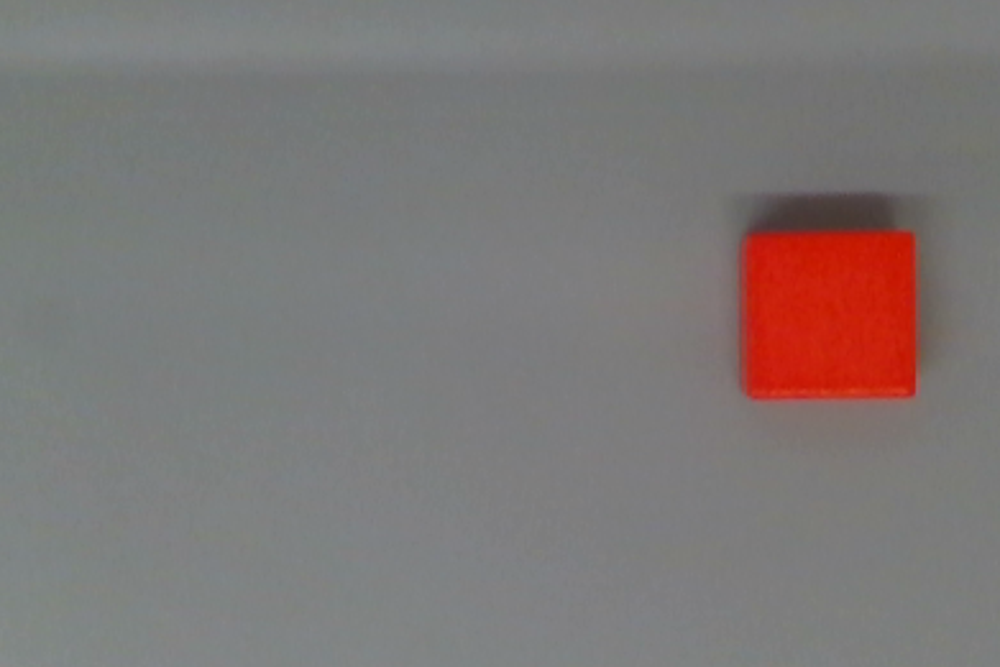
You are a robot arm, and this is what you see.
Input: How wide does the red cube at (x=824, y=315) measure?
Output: The span of the red cube at (x=824, y=315) from edge to edge is 4.6 cm.
